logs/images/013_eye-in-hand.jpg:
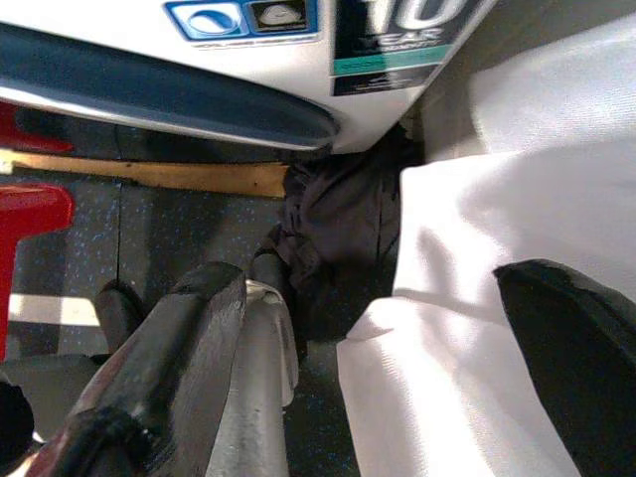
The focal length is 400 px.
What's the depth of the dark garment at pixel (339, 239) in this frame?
0.589 m
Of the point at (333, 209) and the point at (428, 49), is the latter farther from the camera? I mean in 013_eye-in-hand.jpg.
no
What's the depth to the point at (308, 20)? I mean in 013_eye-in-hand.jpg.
0.131 m
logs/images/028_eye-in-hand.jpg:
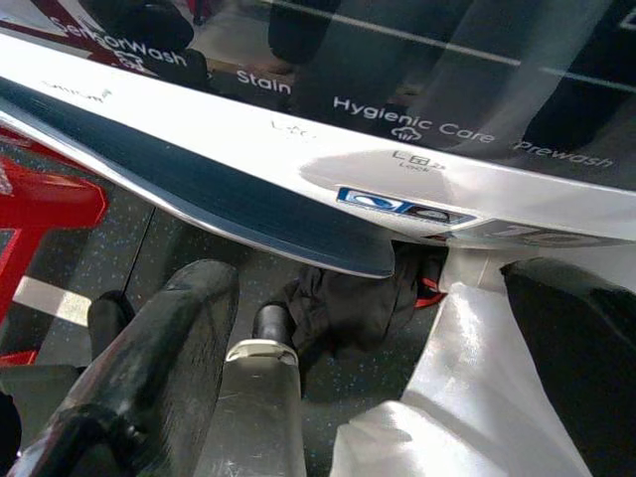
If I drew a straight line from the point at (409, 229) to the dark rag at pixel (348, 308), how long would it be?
0.395 m
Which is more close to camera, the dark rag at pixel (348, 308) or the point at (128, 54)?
the point at (128, 54)
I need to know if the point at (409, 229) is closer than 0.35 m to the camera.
yes
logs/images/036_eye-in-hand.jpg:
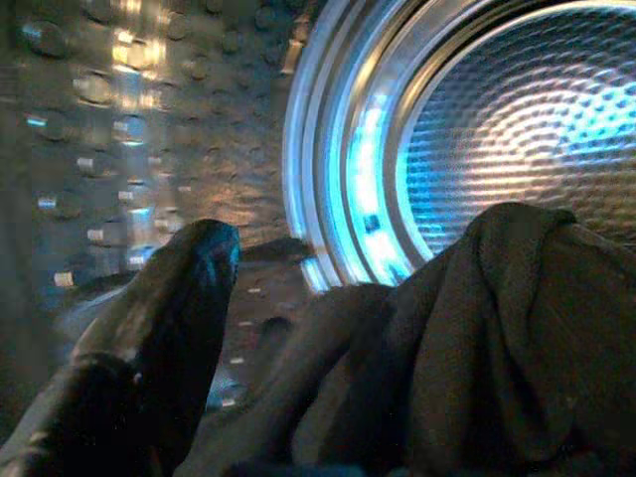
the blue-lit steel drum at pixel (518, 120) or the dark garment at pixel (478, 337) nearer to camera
the dark garment
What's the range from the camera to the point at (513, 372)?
0.079 m
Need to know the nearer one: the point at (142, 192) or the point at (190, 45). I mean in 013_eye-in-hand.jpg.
the point at (190, 45)
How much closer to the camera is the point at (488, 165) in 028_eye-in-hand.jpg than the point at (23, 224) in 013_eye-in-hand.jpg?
0.469 m
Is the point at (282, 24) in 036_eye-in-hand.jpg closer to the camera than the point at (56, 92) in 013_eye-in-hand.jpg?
no
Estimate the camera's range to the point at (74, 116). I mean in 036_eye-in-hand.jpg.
0.304 m
